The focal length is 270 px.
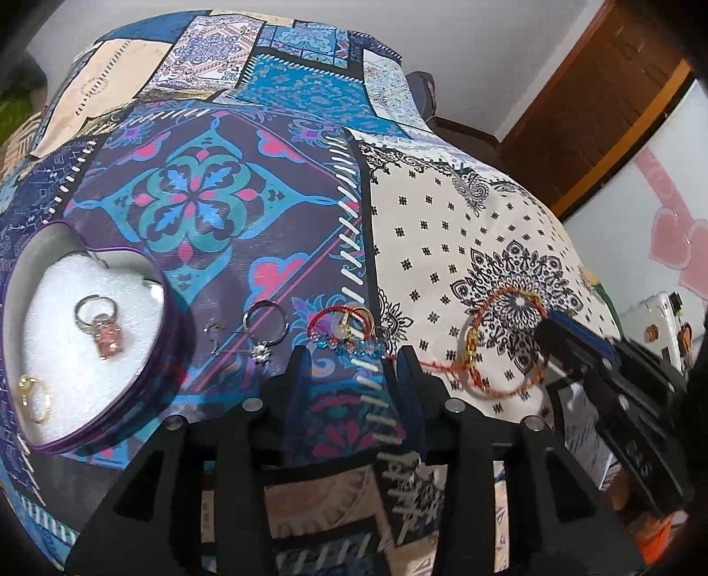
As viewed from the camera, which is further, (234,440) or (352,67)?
(352,67)

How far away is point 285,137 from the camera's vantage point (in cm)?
16.4

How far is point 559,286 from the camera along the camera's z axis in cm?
16.3

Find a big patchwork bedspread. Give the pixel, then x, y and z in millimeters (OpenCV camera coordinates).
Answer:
(212, 195), at (-77, -48, 126)

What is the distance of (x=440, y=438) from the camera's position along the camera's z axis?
0.217ft

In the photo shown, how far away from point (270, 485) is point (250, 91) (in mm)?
436

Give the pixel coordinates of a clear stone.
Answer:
(263, 330)

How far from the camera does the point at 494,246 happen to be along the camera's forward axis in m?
0.202

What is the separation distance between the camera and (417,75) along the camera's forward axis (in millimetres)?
1105

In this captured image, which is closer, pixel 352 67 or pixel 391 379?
pixel 391 379

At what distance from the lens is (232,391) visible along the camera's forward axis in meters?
0.106

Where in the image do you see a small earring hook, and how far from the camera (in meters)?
(215,349), 0.110 meters

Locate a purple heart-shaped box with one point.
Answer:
(170, 319)

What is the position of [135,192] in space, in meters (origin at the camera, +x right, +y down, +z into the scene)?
(-0.125, -0.053, 0.110)

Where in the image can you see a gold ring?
[35, 394]

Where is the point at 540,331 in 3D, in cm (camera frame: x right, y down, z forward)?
(10.4, 2.6, 12.5)

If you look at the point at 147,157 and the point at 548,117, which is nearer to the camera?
the point at 147,157

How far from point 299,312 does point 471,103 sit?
6.350 feet

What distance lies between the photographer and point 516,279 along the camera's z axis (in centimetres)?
18.0

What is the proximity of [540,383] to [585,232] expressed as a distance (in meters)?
1.059

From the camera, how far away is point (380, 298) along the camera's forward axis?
15.9 cm

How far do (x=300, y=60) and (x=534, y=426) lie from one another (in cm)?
58.5

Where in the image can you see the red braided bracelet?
[508, 341]
